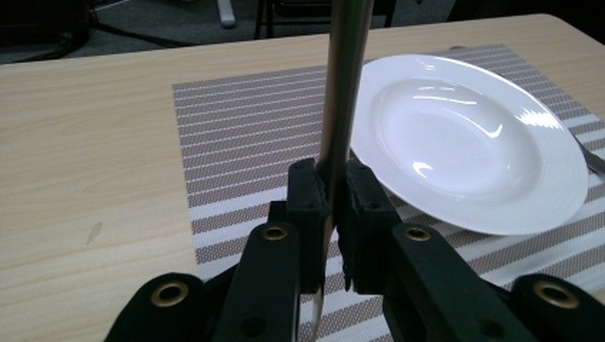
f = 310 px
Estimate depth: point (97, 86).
30.4 centimeters
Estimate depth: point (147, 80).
31.6 centimeters
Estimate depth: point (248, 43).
37.6 centimeters
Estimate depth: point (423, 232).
7.4 centimeters
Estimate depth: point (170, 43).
140.5 centimeters
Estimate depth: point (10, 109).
27.4 centimeters
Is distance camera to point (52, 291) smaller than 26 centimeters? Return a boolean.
True
